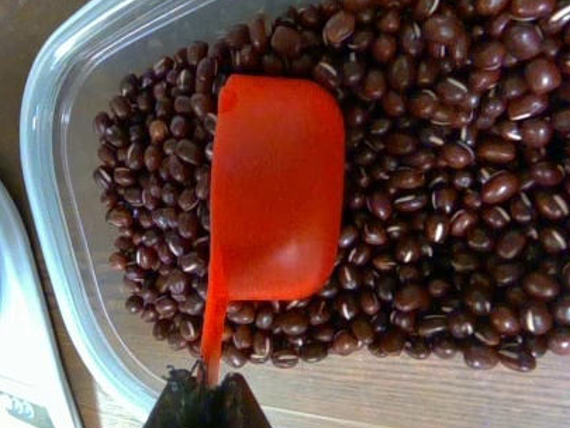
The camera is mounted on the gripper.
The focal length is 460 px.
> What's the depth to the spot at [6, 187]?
10.4 inches.
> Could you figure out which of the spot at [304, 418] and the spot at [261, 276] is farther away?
The spot at [304, 418].
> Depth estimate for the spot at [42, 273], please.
10.3 inches.
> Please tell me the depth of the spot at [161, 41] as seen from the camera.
4.6 inches.
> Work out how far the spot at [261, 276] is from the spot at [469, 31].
2.6 inches.
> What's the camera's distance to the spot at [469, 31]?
4.0 inches.
